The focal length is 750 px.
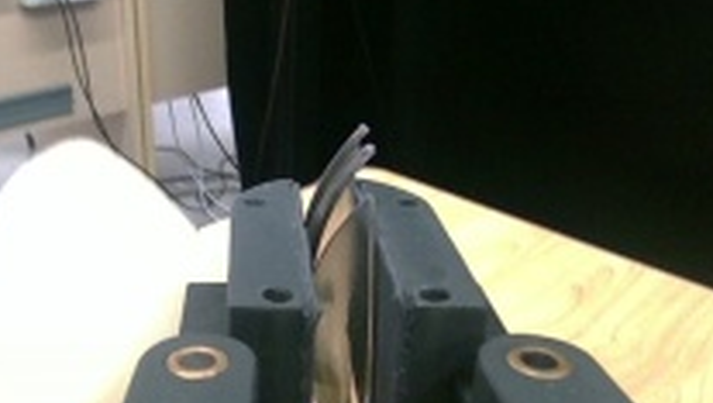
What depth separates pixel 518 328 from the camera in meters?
0.49

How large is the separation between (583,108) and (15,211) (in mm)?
1322

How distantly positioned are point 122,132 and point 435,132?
71.1 cm

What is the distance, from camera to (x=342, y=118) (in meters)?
1.66

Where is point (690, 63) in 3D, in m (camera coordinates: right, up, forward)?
(0.494, 0.207, 1.202)

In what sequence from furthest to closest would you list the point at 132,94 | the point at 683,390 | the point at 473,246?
the point at 132,94
the point at 473,246
the point at 683,390

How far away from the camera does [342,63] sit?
1590 mm

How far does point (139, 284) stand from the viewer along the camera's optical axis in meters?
0.09

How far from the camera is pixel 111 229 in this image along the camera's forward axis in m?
0.10

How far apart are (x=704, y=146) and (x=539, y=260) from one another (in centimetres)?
77.0

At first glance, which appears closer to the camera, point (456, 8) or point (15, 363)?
point (15, 363)

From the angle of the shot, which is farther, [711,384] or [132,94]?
[132,94]

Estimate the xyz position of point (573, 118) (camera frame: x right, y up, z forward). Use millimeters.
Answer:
(367, 143, 1358)

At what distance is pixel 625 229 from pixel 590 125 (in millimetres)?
185

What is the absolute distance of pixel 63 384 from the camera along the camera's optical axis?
3.32 inches

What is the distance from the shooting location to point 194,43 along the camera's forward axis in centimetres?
171.1

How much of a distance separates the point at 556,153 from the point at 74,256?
136.2cm

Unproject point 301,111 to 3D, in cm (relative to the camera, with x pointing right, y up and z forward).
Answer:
(-12.0, 18.7, 156.4)

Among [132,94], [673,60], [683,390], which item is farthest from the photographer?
[132,94]

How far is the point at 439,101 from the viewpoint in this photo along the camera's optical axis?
1.55 meters

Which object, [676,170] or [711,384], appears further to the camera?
[676,170]

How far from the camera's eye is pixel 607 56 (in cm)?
128.7

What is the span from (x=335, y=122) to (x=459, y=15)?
0.35 meters
